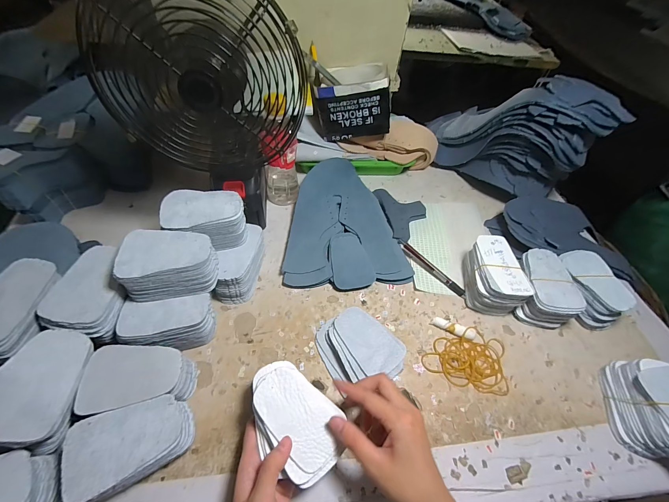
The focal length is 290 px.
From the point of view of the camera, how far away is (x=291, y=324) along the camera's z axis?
0.410m

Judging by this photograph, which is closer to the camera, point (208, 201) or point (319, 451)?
point (319, 451)

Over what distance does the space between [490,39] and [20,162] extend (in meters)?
1.047

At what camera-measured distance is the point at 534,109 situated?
1.504 feet

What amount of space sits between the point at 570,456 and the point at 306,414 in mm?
312

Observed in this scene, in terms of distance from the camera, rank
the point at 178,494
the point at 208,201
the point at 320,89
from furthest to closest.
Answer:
the point at 320,89, the point at 208,201, the point at 178,494

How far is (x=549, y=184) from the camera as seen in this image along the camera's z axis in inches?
22.04

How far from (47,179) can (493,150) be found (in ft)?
2.456

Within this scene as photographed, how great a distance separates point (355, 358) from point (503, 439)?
7.72 inches

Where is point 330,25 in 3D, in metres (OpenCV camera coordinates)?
(-0.008, -0.428, 0.555)

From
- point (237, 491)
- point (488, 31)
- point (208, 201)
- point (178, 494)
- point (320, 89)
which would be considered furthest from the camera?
point (488, 31)

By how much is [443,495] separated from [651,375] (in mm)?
300

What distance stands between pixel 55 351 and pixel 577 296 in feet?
2.050

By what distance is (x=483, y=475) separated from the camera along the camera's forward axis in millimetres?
324

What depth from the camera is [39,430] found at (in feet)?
0.837

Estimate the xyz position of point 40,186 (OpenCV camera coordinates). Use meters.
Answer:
(-0.442, -0.097, 0.438)

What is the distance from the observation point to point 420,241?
1.721ft

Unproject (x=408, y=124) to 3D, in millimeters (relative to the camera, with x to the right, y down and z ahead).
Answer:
(158, -271, 626)

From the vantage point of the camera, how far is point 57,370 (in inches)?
11.05

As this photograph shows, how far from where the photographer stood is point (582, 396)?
1.250 feet

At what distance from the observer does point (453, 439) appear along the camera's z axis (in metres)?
0.343

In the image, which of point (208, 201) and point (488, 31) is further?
point (488, 31)
